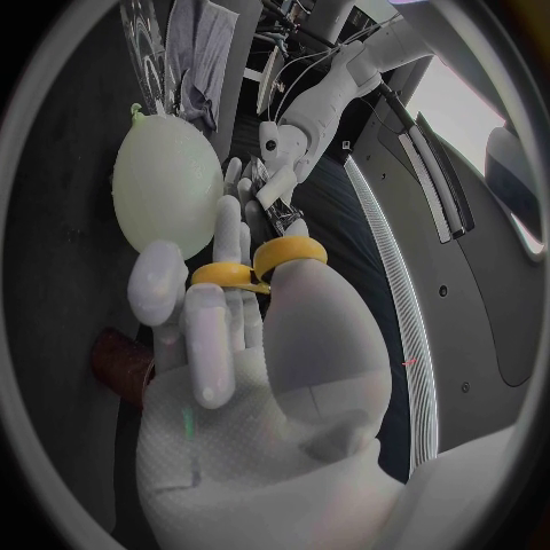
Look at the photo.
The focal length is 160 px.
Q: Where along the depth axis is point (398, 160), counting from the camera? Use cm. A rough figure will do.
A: 136
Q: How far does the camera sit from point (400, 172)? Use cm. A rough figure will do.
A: 134
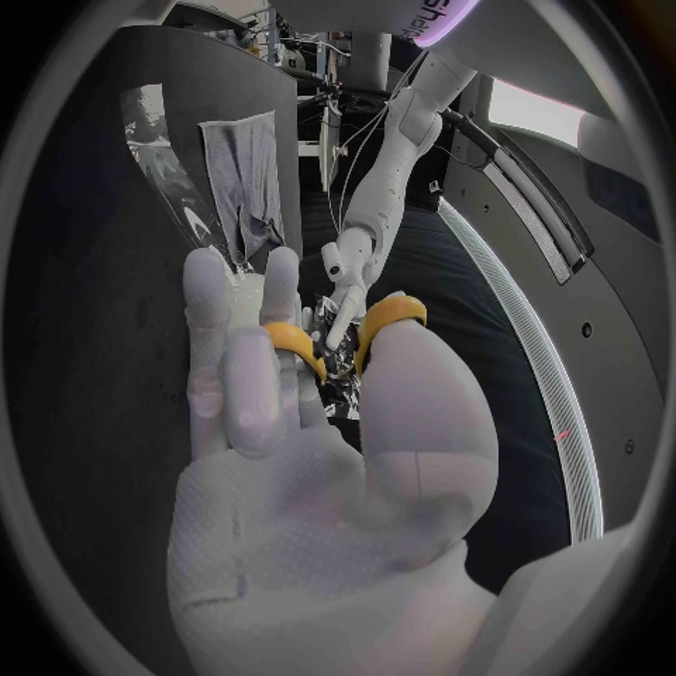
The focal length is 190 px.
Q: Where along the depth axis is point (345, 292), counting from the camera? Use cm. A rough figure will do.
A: 30
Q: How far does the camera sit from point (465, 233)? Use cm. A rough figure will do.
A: 181
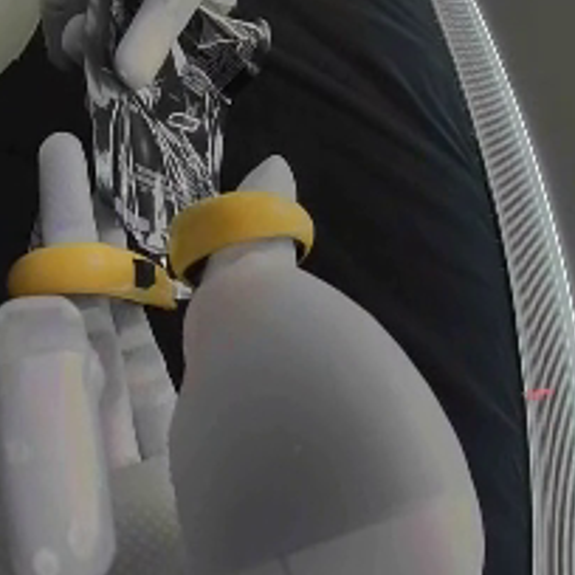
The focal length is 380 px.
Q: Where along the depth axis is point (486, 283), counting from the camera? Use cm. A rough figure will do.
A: 143
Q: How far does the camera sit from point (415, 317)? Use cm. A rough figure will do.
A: 117
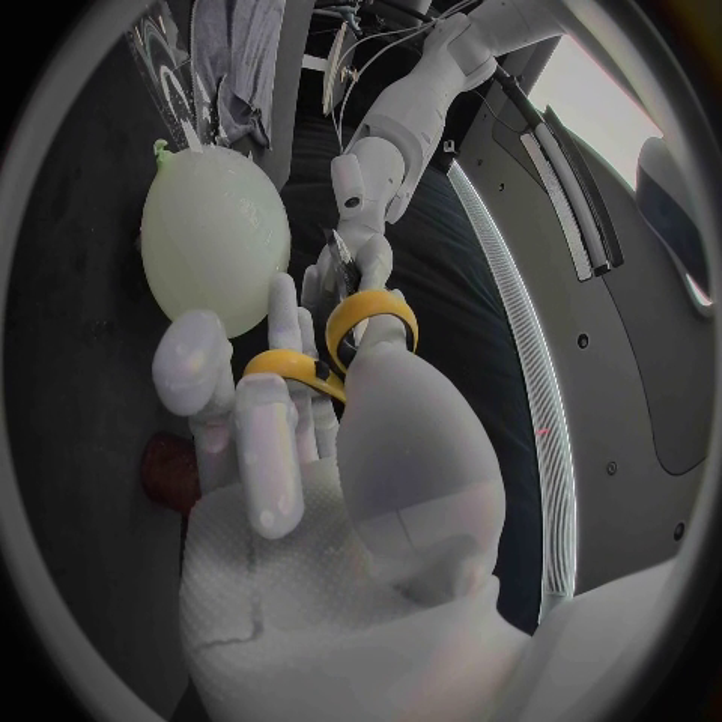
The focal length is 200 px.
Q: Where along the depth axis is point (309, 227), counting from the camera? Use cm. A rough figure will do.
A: 102
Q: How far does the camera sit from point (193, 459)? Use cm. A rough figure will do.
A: 19
